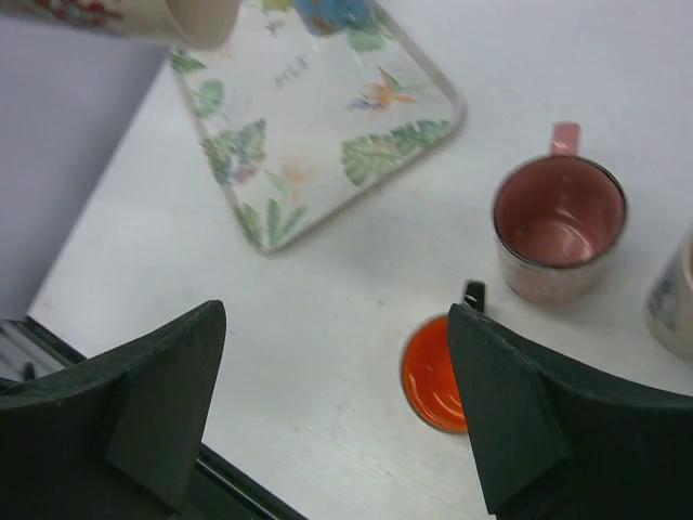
pixel x=535, y=356 z distance from camera ... 9.4 centimeters
front-most of pixel x=511, y=210, pixel x=360, y=104 ... Pixel x=511, y=210
larger camera distance pixel x=540, y=198 or pixel x=114, y=174 ... Pixel x=114, y=174
distance pixel x=360, y=104 to pixel x=535, y=356 ... 48.7 centimeters
pixel x=620, y=330 depth estimate ... 35.9 centimeters
